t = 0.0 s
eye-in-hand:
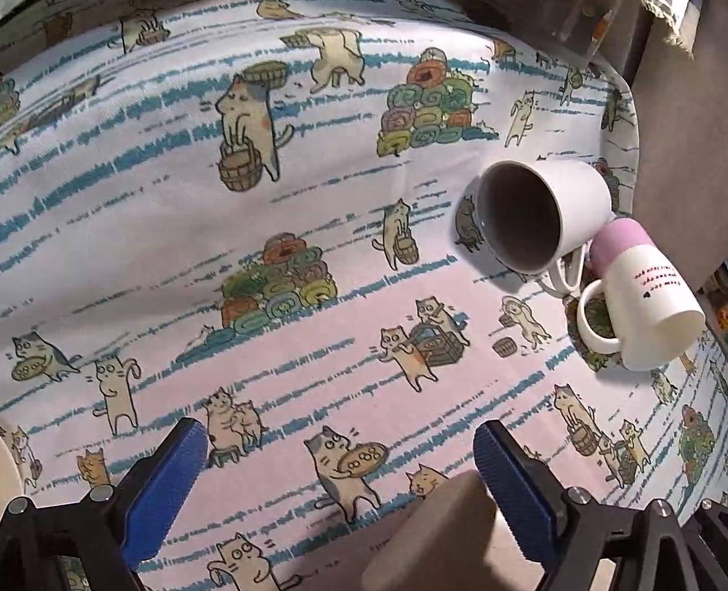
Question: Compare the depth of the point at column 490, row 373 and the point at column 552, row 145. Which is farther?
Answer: The point at column 552, row 145.

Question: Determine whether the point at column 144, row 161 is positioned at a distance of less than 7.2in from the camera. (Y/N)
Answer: Y.

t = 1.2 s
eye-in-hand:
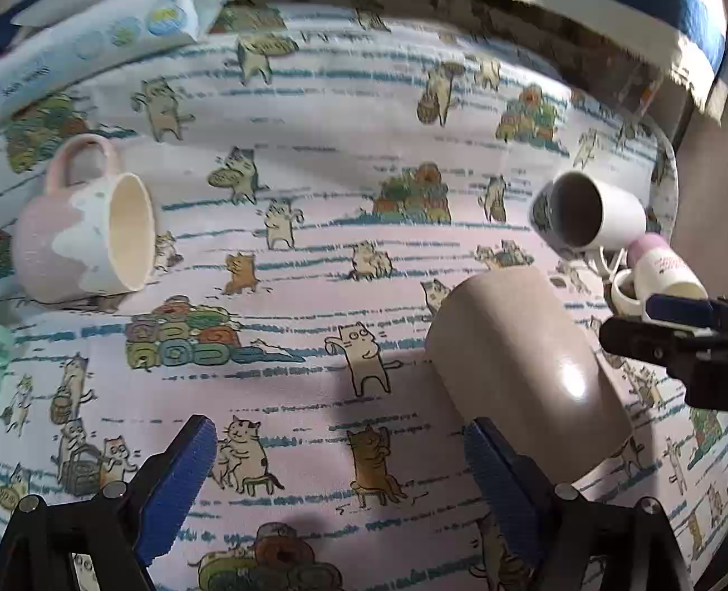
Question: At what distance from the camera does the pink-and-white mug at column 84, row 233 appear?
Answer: 6in.

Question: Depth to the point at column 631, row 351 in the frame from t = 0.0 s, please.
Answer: 7in.

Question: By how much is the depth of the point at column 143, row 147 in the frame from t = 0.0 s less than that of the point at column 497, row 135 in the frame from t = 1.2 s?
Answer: 7in.

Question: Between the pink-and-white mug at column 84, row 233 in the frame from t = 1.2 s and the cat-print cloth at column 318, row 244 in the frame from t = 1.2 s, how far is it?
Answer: 7in.

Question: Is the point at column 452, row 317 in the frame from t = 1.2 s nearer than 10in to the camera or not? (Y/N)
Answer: Y.

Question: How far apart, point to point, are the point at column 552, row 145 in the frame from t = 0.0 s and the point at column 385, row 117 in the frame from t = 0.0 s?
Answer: 8in.

